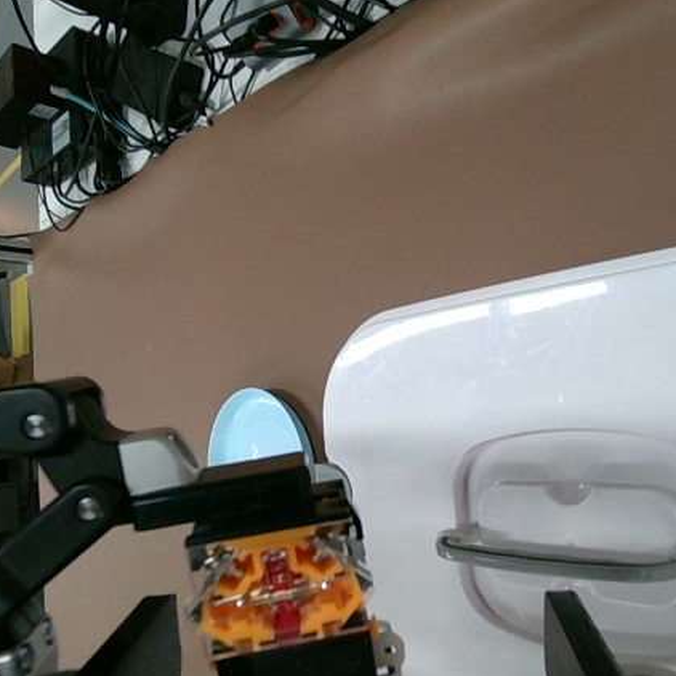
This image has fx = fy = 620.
The lateral correction needed for the switch at 277,587 is to the left.
Viewed through the wrist-mounted camera, the switch at 277,587 is displaced vertically from the gripper's boresight by 0.4 inches up.
